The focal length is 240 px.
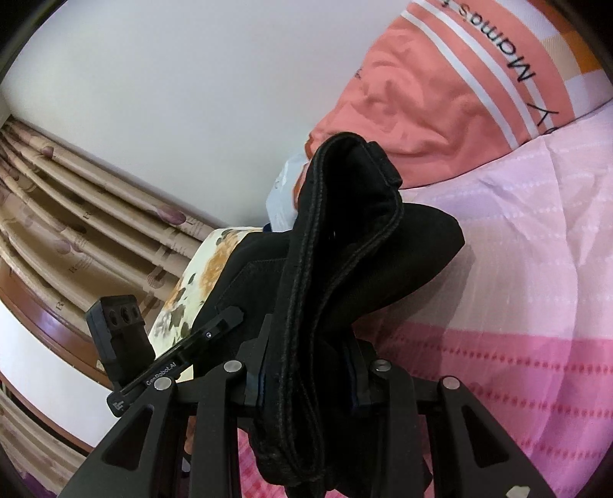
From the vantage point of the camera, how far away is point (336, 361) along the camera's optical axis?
0.084 meters

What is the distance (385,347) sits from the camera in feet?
0.559

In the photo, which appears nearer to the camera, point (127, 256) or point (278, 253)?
point (278, 253)

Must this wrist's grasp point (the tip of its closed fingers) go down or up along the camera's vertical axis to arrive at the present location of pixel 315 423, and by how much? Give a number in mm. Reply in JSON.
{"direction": "down", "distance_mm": 22}

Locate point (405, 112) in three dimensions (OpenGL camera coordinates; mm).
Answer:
(89, 132, -166)

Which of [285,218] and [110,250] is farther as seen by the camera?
[110,250]

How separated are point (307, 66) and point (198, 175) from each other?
531 mm

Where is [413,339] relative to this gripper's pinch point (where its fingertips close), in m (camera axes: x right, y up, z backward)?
(0.078, -0.021, -0.021)

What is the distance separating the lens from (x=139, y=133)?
51.9cm

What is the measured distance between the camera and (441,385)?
0.062 meters

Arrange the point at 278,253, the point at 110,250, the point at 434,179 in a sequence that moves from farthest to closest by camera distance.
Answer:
the point at 110,250
the point at 434,179
the point at 278,253

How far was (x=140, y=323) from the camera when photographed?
21.5 centimetres

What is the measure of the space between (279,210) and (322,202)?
0.335 m

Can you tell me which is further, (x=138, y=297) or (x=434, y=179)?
(x=138, y=297)

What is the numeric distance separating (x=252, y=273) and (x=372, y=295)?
0.304 feet

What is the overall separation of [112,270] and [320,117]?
97.8 cm

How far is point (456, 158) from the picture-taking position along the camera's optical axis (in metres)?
0.155

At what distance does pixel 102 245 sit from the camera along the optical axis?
72.5cm

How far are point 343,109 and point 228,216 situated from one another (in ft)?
2.462

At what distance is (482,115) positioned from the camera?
11.0 centimetres

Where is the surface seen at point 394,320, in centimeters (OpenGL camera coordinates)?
(7.2, -4.8, -17.6)

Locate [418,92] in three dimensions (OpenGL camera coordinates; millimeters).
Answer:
(95, 139, -142)

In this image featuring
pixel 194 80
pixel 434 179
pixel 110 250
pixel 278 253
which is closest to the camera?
pixel 278 253

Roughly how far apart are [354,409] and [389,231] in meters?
0.068

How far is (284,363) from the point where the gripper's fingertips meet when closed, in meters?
0.061

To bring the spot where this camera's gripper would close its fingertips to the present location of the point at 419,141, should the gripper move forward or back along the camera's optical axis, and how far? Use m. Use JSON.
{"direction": "forward", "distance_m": 0.042}

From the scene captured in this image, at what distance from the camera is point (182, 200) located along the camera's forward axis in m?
0.892
